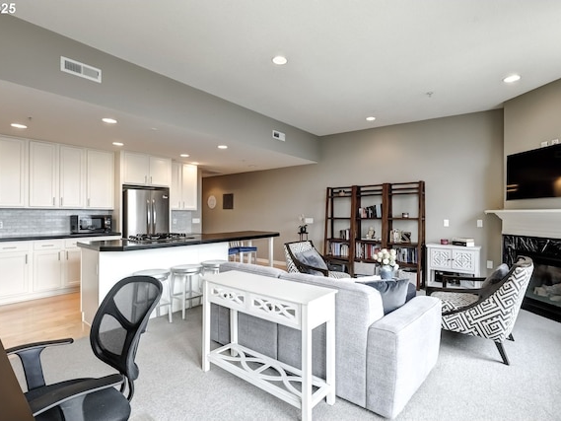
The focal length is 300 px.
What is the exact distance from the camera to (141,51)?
3.15 metres

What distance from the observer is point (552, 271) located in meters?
3.88

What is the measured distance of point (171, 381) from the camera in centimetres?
234

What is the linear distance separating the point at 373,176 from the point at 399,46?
10.5 feet

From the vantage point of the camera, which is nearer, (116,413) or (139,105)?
(116,413)

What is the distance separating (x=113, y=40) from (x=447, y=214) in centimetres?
527

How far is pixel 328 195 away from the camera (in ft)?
21.1

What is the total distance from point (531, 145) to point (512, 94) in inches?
29.4

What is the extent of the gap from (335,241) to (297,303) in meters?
4.50

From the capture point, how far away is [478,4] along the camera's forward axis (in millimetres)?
2388

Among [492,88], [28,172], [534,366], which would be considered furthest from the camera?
[28,172]

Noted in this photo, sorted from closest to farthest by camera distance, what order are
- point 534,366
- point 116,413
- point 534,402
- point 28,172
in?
point 116,413 → point 534,402 → point 534,366 → point 28,172

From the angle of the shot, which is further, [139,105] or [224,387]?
[139,105]

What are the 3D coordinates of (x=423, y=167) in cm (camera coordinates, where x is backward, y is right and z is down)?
(-542, 257, -78)

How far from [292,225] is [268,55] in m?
4.38

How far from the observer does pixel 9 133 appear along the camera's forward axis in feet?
14.2

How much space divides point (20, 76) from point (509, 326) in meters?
4.70

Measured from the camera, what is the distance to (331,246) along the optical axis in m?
6.28

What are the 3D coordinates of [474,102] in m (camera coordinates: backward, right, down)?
(-4.41, 2.85, -1.59)

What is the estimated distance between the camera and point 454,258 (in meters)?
4.76

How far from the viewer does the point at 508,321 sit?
2539 millimetres

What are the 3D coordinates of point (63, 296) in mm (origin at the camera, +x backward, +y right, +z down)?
(-4662, -3276, 1298)

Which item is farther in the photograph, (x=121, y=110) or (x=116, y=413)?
(x=121, y=110)
